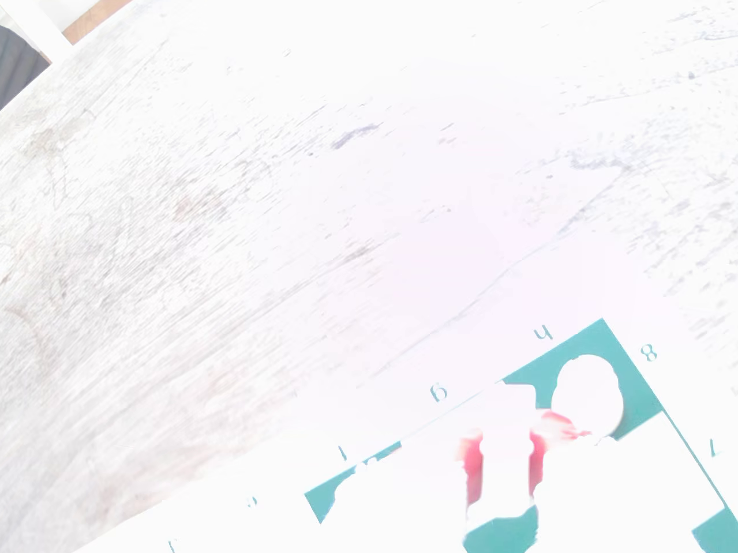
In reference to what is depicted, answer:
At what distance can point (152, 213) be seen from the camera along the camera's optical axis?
0.960 feet

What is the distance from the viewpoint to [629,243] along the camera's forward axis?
0.740 feet

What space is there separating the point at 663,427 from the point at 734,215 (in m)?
0.08

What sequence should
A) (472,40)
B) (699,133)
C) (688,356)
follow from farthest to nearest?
1. (472,40)
2. (699,133)
3. (688,356)

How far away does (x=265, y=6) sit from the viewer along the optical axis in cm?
32.2

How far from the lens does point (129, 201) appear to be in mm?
300

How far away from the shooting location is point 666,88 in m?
0.24

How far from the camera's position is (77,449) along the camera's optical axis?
10.33 inches

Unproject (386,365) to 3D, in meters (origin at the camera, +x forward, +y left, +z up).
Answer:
(0.235, -0.006, -0.029)

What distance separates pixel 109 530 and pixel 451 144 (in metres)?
0.20

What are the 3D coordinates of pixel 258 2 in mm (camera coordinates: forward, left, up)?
(326, 59, 137)

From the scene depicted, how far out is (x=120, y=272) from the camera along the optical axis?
0.940ft

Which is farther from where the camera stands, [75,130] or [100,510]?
[75,130]

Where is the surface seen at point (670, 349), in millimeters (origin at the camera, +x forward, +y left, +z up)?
(208, -94, -23)

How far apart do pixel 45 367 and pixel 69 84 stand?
16.7 cm

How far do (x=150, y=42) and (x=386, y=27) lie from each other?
135mm

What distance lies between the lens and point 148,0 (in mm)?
359

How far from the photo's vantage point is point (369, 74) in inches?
11.21

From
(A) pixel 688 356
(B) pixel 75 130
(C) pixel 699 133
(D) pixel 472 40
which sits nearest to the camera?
(A) pixel 688 356

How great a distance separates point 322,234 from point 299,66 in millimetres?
87

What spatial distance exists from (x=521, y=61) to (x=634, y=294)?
10.6cm

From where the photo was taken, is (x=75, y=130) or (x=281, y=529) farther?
(x=75, y=130)

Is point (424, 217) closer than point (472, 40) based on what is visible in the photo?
Yes
